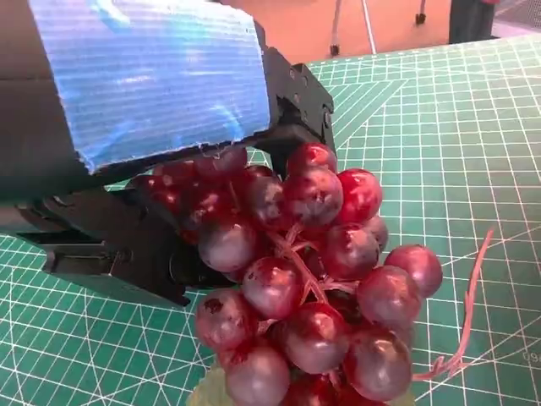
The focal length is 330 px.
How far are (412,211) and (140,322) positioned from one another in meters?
0.136

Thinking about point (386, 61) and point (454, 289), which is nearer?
point (454, 289)

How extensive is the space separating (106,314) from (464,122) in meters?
0.216

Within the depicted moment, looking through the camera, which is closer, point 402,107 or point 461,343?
point 461,343

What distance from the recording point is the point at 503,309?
0.117 metres

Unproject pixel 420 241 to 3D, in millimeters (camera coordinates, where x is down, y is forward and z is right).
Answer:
(16, 143, 66)

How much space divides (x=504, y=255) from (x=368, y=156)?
8.4 centimetres

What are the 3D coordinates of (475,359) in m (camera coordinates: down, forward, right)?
(0.051, 0.109, 0.069)

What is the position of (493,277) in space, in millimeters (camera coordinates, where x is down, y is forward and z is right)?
(28, 125, 86)

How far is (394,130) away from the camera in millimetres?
197

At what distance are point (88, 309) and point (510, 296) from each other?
183 millimetres

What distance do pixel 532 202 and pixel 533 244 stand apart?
0.023 metres

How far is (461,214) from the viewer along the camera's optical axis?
0.148 m

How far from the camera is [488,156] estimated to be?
16.6 centimetres

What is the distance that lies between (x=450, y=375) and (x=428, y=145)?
119 millimetres

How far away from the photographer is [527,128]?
0.567ft

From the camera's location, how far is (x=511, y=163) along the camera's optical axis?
0.160 meters

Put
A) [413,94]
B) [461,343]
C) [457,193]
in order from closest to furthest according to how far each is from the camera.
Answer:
[461,343] → [457,193] → [413,94]

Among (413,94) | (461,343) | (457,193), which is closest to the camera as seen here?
(461,343)

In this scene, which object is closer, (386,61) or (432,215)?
(432,215)

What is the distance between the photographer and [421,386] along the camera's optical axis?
0.107 metres

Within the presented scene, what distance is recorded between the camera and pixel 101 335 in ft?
0.494

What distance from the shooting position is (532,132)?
0.170m
